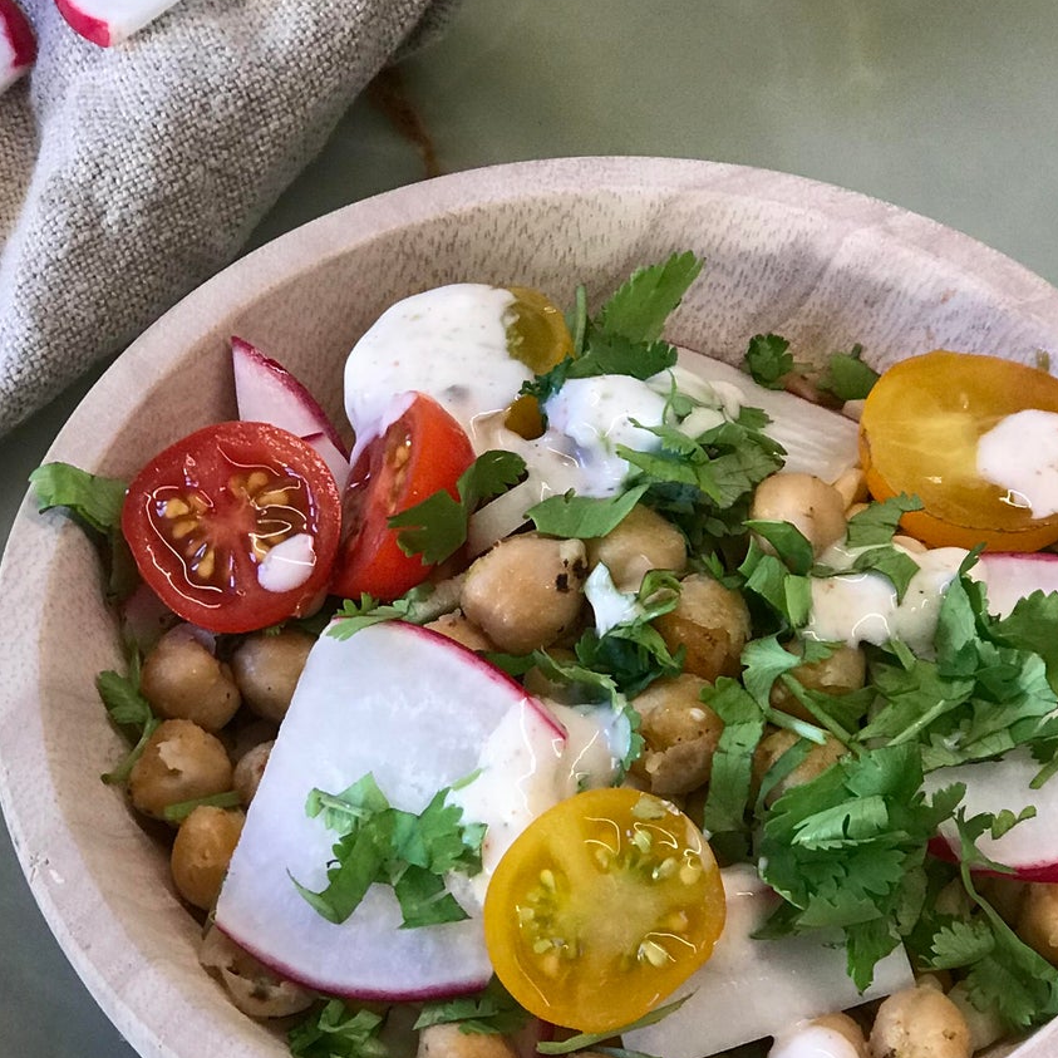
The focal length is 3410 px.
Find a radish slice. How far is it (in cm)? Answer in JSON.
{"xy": [412, 757], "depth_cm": 41.5}
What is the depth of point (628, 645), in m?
0.420
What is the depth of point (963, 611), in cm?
42.0
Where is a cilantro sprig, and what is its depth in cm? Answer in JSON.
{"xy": [392, 852], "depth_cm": 41.0}
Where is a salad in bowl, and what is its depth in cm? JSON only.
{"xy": [638, 717], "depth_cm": 41.6}
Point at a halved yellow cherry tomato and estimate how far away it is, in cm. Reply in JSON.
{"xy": [603, 908], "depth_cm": 39.3}
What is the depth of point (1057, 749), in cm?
41.1
